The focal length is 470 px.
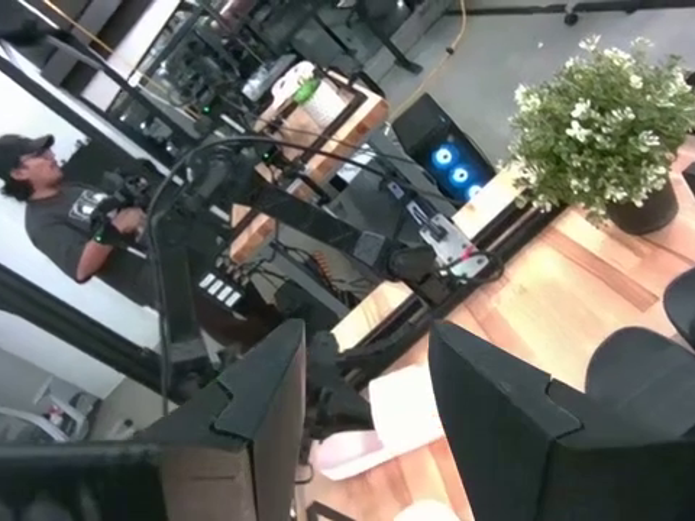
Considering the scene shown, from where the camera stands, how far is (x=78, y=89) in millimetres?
4704

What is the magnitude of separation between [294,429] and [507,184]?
756 millimetres

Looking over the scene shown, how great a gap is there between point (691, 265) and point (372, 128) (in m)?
1.22

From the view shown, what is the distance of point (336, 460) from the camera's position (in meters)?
0.62

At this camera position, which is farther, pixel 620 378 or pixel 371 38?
pixel 371 38

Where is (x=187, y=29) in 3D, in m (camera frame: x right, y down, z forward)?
(-1.466, -2.116, 4.225)

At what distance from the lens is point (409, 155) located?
6.703ft

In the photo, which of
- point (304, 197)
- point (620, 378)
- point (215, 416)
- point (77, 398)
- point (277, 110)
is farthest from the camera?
point (77, 398)

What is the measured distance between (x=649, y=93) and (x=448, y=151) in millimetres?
1572

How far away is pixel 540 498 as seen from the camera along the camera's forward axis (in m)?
0.07

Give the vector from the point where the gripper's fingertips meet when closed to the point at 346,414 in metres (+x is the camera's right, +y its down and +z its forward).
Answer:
(-0.009, 0.170, 0.464)

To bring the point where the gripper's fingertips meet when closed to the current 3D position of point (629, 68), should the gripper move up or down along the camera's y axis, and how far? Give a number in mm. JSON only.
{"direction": "up", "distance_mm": 193}

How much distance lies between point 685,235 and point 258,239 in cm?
137.5

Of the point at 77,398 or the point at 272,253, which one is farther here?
the point at 77,398

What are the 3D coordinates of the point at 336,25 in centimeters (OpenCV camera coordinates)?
(-10.3, -221.2, 438.6)

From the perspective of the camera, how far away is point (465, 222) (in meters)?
0.80

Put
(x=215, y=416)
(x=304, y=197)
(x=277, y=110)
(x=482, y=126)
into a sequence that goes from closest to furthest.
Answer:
(x=215, y=416) → (x=304, y=197) → (x=277, y=110) → (x=482, y=126)

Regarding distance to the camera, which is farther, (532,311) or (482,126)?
(482,126)

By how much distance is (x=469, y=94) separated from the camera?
3.12 meters

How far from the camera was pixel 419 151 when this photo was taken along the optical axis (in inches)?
79.79

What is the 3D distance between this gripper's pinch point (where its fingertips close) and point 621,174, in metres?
0.43

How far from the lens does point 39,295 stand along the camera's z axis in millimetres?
588

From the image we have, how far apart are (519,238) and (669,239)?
0.19 metres

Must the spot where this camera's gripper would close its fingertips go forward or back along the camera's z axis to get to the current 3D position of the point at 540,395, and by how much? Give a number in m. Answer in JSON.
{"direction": "back", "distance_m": 0.038}

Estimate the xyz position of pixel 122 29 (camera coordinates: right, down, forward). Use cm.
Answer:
(-220.7, -226.4, 449.2)

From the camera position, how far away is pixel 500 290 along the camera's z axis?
0.66m

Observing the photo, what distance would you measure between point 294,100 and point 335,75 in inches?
9.78
